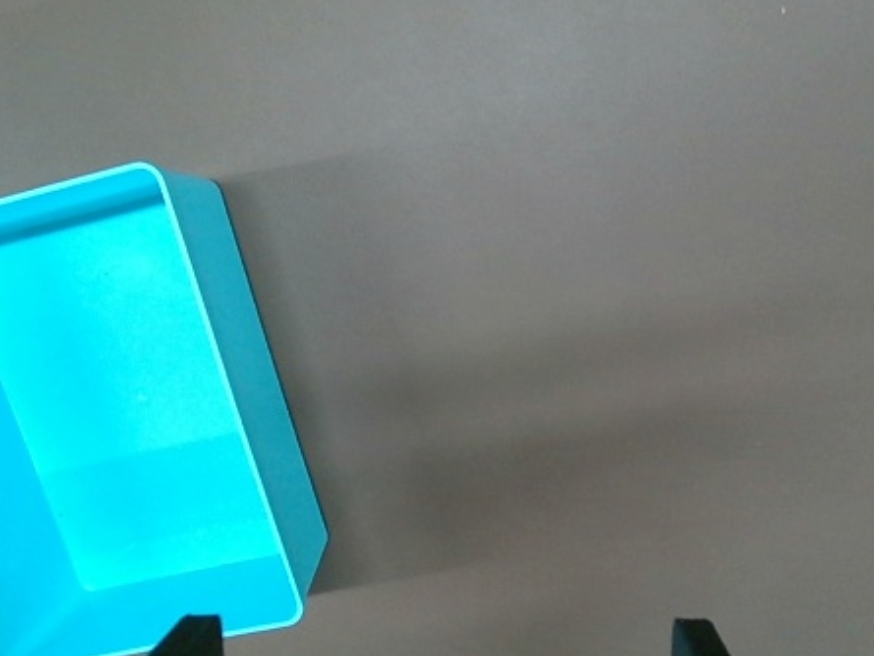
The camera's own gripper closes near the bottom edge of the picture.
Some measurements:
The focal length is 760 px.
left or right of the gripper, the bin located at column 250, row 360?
Compared with the jaws, the bin is off to the left.
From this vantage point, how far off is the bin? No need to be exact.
The z-distance from the camera to the bin is 54 centimetres.
